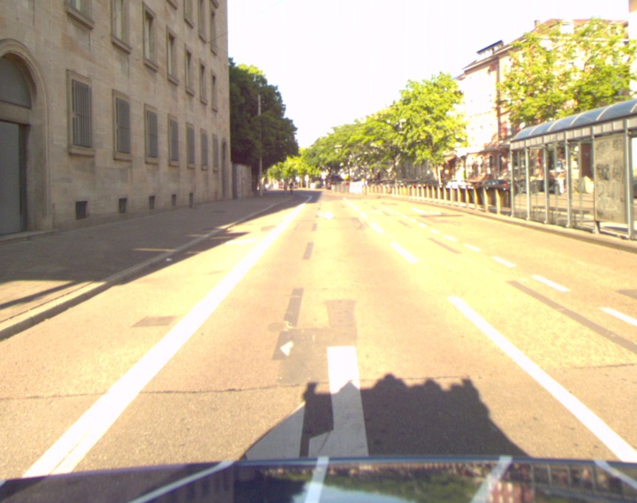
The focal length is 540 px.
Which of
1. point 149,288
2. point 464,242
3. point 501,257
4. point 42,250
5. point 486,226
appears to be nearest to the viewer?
point 149,288

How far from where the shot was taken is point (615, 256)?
1043 centimetres

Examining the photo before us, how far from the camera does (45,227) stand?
14.2 m

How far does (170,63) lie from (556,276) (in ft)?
74.7

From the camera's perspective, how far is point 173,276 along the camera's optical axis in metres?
10.0

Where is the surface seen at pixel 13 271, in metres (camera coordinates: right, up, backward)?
(-5.43, -0.32, -9.77)

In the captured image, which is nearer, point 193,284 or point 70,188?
point 193,284

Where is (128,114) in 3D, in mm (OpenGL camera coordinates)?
(-7101, 5141, -19691)

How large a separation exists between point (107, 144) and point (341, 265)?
36.9ft

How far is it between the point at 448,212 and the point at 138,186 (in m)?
12.9

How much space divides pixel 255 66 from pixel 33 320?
188 ft

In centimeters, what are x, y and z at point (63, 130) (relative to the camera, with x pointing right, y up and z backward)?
(-722, 345, -1501)

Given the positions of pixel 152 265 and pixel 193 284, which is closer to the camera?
pixel 193 284

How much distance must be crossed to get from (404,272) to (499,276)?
1.60m

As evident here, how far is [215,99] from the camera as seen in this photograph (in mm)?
35904

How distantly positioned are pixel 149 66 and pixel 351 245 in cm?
1351

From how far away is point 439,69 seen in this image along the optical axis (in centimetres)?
6536

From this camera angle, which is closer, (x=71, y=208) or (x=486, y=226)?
(x=71, y=208)

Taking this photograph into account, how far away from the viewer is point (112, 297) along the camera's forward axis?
857cm

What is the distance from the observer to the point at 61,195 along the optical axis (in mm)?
15035

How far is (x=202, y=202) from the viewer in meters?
31.7

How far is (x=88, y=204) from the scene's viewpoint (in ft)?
55.0

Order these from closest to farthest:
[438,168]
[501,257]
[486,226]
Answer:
[501,257], [486,226], [438,168]
